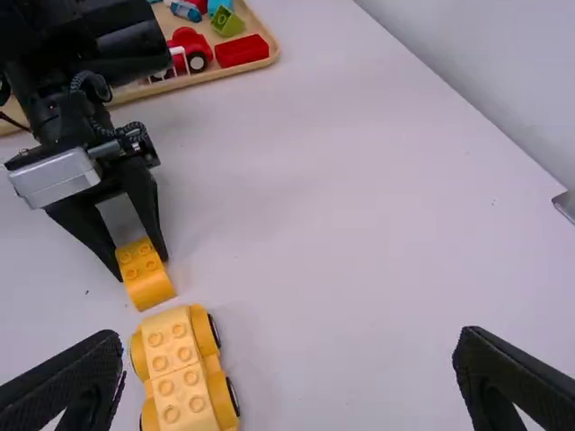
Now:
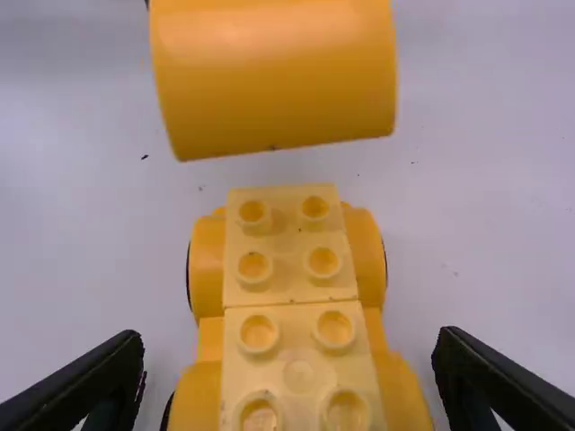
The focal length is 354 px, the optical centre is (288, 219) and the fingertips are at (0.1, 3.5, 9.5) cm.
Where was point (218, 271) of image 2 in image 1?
[145, 362]
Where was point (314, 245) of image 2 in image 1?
[179, 346]
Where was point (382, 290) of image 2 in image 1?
[213, 348]
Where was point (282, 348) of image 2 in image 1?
[174, 389]
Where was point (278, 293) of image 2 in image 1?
[169, 368]
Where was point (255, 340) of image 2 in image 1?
[164, 389]
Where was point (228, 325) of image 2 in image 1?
[154, 386]
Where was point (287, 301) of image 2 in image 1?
[173, 371]
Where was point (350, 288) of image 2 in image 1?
[195, 359]
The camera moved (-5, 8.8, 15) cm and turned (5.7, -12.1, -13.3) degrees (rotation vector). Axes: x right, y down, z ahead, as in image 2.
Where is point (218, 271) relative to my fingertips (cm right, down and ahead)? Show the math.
In image 1: (145, 362)
Lens distortion: small
Corrected for the turn = (145, 362) rotated by (-5.7, 12.1, 13.3) degrees = (190, 365)
Parallax in y = 365 - 271 = 94 px
Pixels from centre = 365 - 219 = 146 px
Depth = (focal length × move down - pixels from centre × move ahead) / parallax = (354 × 8.8 - 146 × 15) / 94 = (3115.2 - 2190) / 94 = 925.2 / 94 = 9.8 cm
Right of the camera = (x - centre x) × depth / focal length = (218 - 288) × 9.8 / 354 = -1.9 cm
Down from the camera = (y - centre y) × depth / focal length = (271 - 219) × 9.8 / 354 = 1.4 cm
From the fingertips = (right, down, depth) - fingertips = (-1.9, 1.4, 9.8) - (0.1, 3.5, 9.5) = (-2.0, -2.1, 0.3) cm
Would the fingertips close on that exact spot? maybe
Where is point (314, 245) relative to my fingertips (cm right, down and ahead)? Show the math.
In image 1: (179, 346)
Lens distortion: small
Corrected for the turn = (179, 346) rotated by (-5.7, 12.1, 13.3) degrees = (224, 359)
Parallax in y = 359 - 245 = 114 px
Pixels from centre = 359 - 219 = 140 px
Depth = (focal length × move down - pixels from centre × move ahead) / parallax = (354 × 8.8 - 140 × 15) / 114 = (3115.2 - 2100) / 114 = 1015.2 / 114 = 8.9 cm
Right of the camera = (x - centre x) × depth / focal length = (314 - 288) × 8.9 / 354 = 0.7 cm
Down from the camera = (y - centre y) × depth / focal length = (245 - 219) × 8.9 / 354 = 0.7 cm
From the fingertips = (right, down, depth) - fingertips = (0.7, 0.7, 8.9) - (0.1, 3.5, 9.5) = (0.6, -2.8, -0.6) cm
Would the fingertips close on that exact spot? no
